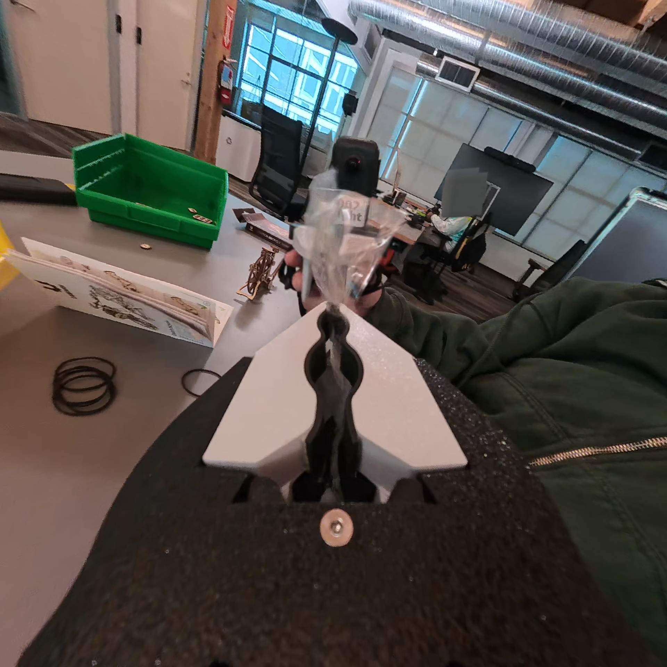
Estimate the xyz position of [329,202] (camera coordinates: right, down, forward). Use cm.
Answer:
(-0.2, -6.1, 12.9)

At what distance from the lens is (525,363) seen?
335mm

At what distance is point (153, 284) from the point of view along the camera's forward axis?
0.859ft

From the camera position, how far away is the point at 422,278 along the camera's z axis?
11.194ft

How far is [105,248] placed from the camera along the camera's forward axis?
417 mm

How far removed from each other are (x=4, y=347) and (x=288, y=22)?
697.5 cm

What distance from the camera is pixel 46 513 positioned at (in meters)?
0.17

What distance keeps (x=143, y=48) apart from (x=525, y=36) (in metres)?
4.64

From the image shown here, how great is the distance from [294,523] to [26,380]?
0.30 meters

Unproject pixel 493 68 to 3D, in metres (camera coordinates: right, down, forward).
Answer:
(2.363, -3.913, 4.134)

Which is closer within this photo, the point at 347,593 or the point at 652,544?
the point at 347,593

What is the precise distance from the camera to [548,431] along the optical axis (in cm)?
25.2

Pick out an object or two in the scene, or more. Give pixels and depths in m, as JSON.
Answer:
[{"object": "open instruction booklet", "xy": [119, 296], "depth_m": 0.254}, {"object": "partly built wooden wheel model", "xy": [260, 272], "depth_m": 0.447}, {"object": "grey table", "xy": [108, 469], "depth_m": 0.201}, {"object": "green bin", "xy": [151, 195], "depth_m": 0.648}]

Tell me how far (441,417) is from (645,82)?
552.1 cm

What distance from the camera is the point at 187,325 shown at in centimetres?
27.6

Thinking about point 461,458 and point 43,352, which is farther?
point 43,352

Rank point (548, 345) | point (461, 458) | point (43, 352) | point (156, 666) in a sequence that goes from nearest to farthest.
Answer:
point (156, 666) < point (461, 458) < point (43, 352) < point (548, 345)

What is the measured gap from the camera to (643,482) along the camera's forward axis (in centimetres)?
19.5
